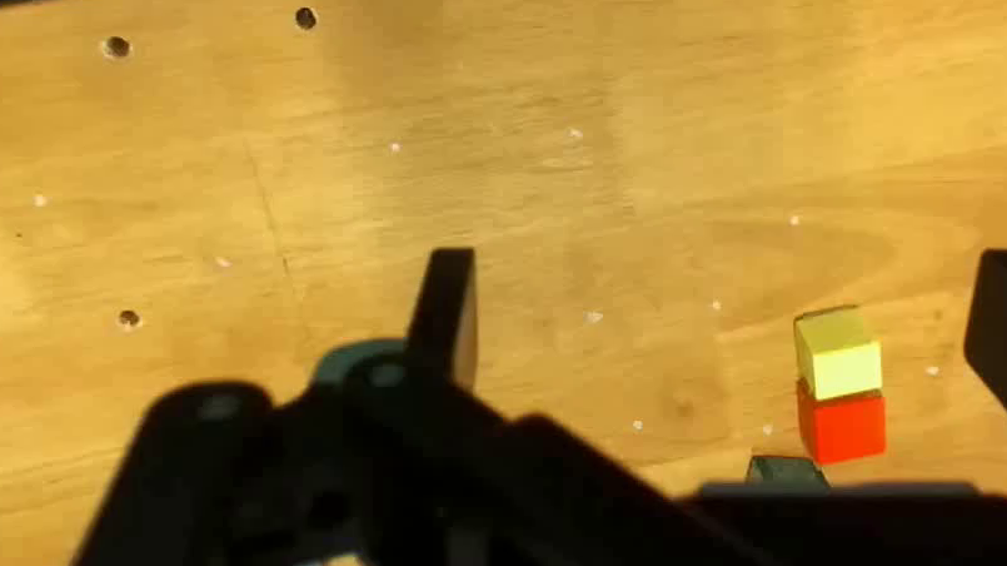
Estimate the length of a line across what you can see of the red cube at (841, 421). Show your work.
True span ≈ 4.4 cm
Opposite edges: (798, 421), (885, 421)
Span in pixels = 885 - 798 = 87 px
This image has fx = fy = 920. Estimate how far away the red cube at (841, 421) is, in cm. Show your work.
Depth = focal length * true span / span in pixels = 920 * 4.4 / 87 = 46.5 cm
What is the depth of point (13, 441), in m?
0.465
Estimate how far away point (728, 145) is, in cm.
44.3
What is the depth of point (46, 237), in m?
0.425
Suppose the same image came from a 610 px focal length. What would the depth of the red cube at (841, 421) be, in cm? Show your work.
Depth = focal length * true span / span in pixels = 610 * 4.4 / 87 = 30.9 cm
